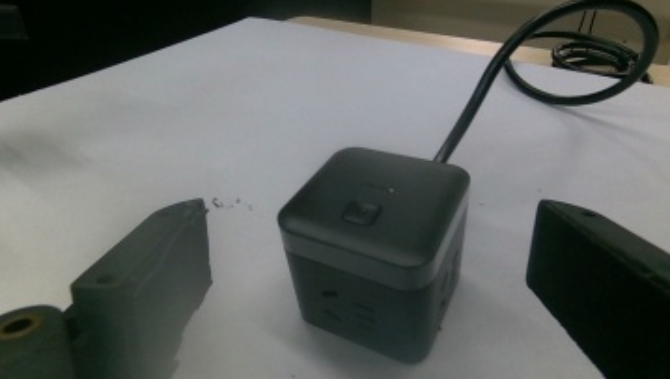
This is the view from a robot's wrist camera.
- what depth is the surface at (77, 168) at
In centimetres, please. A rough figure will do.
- It's 31 cm away.
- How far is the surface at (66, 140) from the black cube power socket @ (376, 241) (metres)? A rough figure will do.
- They're about 0.33 m apart.
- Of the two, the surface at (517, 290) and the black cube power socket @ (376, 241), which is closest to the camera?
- The black cube power socket @ (376, 241) is nearer the lens.
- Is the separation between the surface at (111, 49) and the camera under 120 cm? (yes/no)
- yes
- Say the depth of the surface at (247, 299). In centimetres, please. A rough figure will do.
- Maybe 19 cm.
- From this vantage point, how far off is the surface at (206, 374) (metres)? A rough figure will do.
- The surface at (206, 374) sits about 0.16 m away.
